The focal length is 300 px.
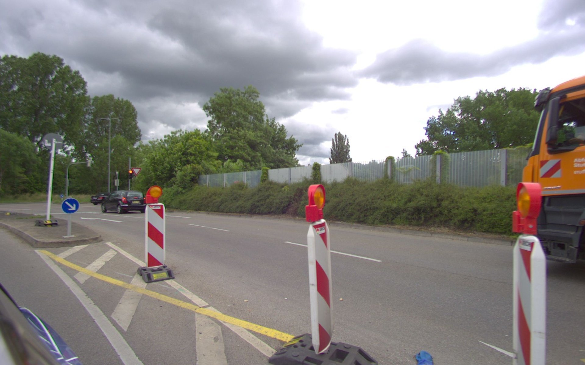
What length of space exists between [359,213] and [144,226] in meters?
7.69

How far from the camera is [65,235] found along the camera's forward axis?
299 inches

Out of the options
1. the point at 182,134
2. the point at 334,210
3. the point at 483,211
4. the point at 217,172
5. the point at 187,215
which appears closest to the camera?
the point at 483,211

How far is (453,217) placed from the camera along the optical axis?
9.32 metres

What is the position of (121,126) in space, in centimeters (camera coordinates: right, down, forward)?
(-4300, -1390, 7848)

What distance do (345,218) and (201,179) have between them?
14323mm

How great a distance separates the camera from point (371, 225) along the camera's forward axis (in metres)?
10.7

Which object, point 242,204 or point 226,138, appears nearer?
point 242,204

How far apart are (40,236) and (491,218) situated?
11818mm

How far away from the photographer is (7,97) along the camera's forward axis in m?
51.0

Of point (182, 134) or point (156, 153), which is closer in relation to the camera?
point (156, 153)

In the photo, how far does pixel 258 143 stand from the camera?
110 ft

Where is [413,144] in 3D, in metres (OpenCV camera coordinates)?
(14.80, -4.22, 35.71)

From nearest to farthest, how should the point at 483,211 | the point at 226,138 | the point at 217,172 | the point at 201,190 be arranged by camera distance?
the point at 483,211
the point at 201,190
the point at 217,172
the point at 226,138

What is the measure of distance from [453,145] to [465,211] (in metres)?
23.3

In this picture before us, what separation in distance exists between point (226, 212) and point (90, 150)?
213ft

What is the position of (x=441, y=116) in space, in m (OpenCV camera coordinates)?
(14.63, -6.08, 29.09)

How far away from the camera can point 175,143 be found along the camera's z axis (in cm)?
2586

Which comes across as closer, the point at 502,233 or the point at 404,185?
the point at 502,233

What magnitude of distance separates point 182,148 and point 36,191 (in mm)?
41759

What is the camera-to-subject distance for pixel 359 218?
38.5 feet

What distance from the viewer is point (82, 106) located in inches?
2334

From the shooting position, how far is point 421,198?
991 cm
